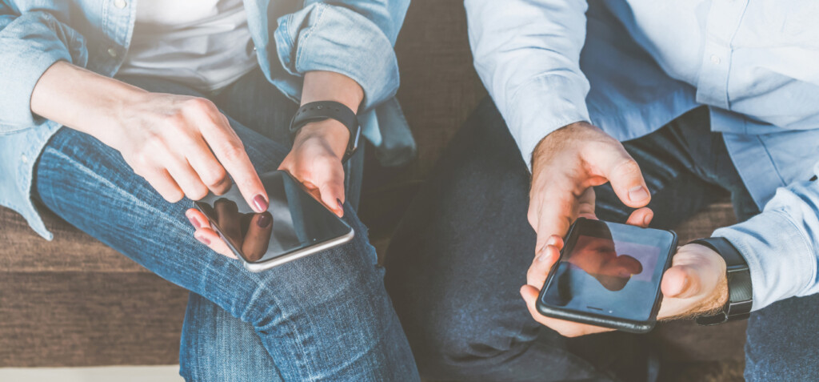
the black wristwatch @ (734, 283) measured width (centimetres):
4.6
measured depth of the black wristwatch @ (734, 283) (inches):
21.1
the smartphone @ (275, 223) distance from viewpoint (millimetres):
535
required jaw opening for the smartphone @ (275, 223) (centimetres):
6.8
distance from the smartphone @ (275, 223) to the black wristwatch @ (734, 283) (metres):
0.327
